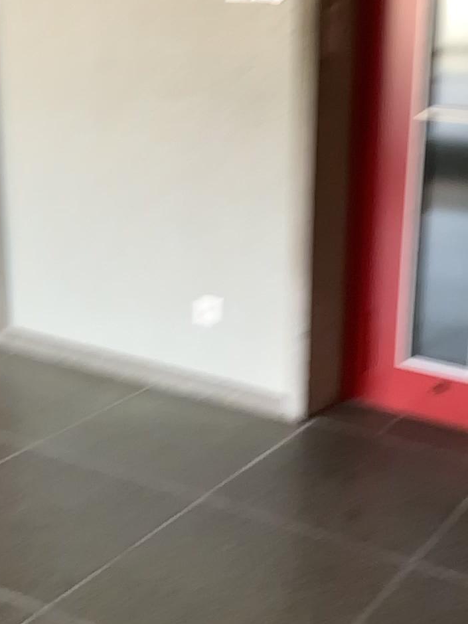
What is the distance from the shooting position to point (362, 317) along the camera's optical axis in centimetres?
377

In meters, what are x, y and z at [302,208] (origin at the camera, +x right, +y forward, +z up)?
(0.23, 3.55, 0.35)

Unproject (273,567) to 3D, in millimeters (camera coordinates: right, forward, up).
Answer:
(102, 2769, -666)

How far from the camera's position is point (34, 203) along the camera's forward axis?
422 centimetres

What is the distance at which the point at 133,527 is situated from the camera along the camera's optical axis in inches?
117

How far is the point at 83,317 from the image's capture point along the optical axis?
166 inches

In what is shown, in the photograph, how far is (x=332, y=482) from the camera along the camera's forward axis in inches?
127

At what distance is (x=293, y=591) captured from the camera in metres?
2.66

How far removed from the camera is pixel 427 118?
11.4 feet

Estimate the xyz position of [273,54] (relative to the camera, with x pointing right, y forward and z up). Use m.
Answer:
(0.13, 3.45, 0.84)

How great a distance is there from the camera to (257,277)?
371cm

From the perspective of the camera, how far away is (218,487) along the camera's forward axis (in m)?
3.19
